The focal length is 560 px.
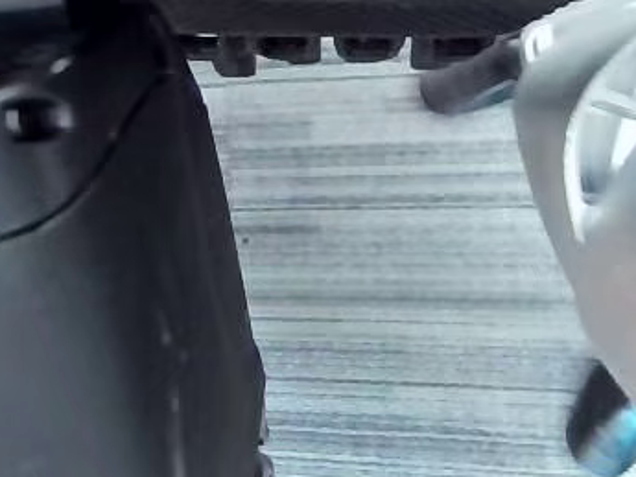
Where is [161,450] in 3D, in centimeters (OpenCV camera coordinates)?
(-1.8, 2.4, 6.7)

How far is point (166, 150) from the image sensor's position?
0.065 metres

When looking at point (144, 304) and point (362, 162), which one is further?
point (362, 162)

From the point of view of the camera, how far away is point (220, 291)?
0.255 ft

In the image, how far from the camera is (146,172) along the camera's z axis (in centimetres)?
6.2

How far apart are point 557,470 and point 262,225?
407 millimetres

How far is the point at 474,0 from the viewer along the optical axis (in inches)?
2.93

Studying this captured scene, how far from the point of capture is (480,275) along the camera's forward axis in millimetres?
616

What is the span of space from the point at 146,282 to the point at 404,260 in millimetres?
573

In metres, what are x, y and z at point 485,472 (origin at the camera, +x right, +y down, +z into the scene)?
(0.179, 0.250, 0.654)

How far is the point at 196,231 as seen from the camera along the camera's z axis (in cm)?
7.1

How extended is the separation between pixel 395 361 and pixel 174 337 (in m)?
0.601

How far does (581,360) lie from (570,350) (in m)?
0.014

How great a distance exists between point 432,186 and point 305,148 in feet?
0.476

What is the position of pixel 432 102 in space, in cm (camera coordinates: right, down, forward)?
(11.9, -14.3, 57.9)

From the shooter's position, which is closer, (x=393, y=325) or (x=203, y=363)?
(x=203, y=363)

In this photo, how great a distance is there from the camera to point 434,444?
65.7cm

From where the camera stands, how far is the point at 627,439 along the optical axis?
1.919 ft

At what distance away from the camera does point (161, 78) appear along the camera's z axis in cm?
6.4

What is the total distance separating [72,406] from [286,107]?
22.83 inches

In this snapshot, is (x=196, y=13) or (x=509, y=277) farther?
(x=509, y=277)
